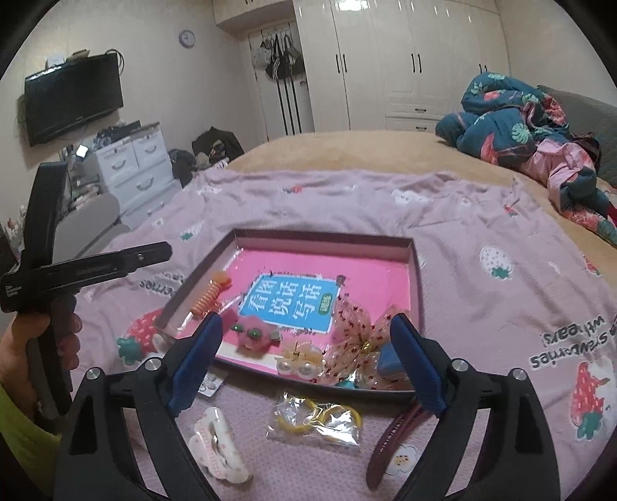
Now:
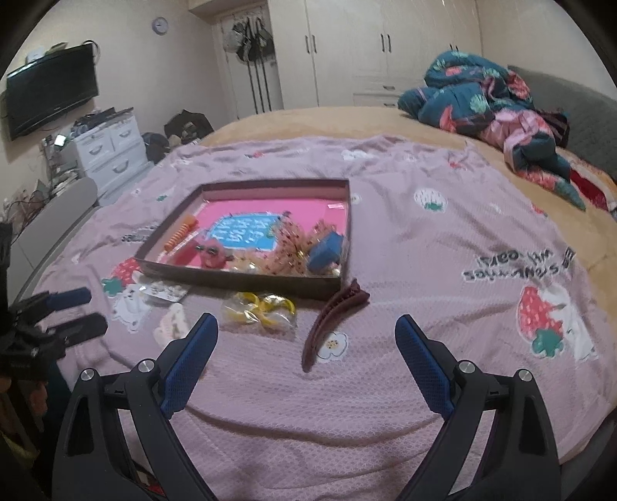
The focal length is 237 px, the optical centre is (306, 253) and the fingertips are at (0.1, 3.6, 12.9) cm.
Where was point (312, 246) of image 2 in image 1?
[383, 343]
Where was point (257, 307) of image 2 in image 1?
[317, 419]
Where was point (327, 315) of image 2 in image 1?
[398, 429]
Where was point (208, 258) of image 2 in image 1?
[249, 342]
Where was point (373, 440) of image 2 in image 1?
out of view
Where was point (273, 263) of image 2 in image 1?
[334, 361]
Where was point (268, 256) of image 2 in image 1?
[328, 349]
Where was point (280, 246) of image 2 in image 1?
[342, 336]
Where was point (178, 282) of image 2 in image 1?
[210, 363]
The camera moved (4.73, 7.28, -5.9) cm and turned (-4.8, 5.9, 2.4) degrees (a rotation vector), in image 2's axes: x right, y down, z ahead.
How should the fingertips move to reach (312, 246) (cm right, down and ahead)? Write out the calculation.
In image 1: (383, 343)
Lens distortion: too large to triangulate
Depth ≈ 27.6 cm
Right of the camera = (x − centre x) × depth ÷ focal length = (312 − 306) × 27.6 ÷ 237 = 0.7 cm
Down from the camera = (y − centre y) × depth ÷ focal length = (246 − 253) × 27.6 ÷ 237 = -0.8 cm
From the fingertips = (right, down, depth) − fingertips = (0.7, -0.8, 27.6) − (0.1, 3.6, 12.9) = (0.6, -4.4, 14.7) cm
Between the fingers? no
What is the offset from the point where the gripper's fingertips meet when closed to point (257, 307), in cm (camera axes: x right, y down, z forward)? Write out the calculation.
In image 1: (317, 419)
Lens distortion: too large to triangulate
Depth ≈ 23.7 cm
Right of the camera ≈ -5.0 cm
Down from the camera ≈ 5.6 cm
From the fingertips = (right, down, depth) − fingertips = (-5.0, 5.6, 23.7) − (0.1, 3.6, 12.9) = (-5.1, 2.0, 10.8) cm
Between the fingers? no
